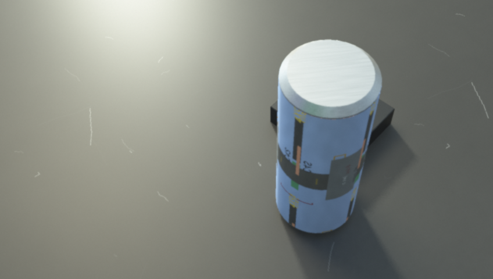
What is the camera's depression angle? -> about 55 degrees
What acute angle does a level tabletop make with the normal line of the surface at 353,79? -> about 90 degrees
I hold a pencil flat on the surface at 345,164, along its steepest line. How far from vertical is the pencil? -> about 0 degrees
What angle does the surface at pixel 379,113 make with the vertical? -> about 90 degrees
